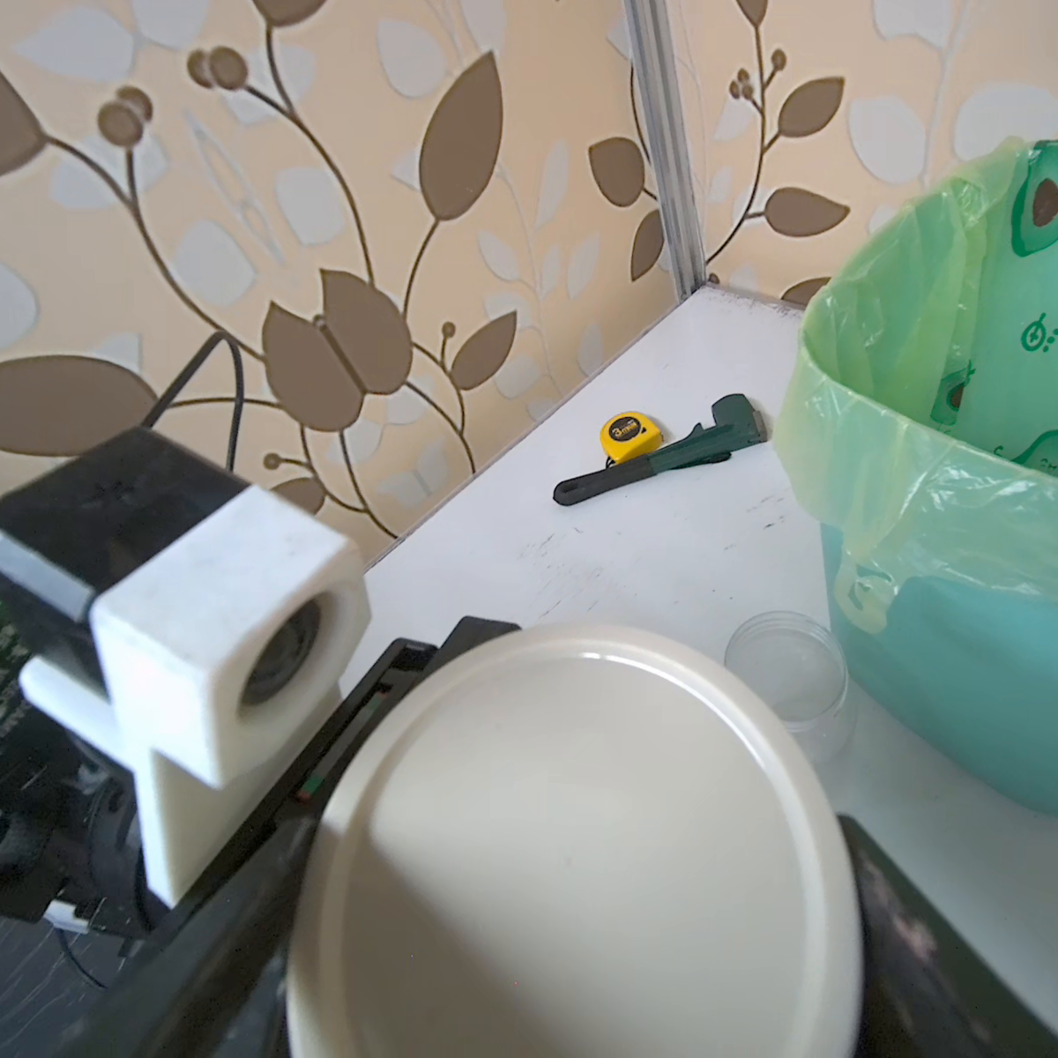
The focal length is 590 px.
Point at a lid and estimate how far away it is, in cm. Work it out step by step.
Position in the image: (579, 879)
Edge pixels: (316, 841), (842, 841)
Size in the image = 842 - 316 = 526 px
Real size ≈ 8.1 cm
Depth = focal length · real size / size in the image = 590 · 8.1 / 526 = 9.1 cm
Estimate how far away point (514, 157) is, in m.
0.647
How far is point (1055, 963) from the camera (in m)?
0.305
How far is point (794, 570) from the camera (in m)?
0.495
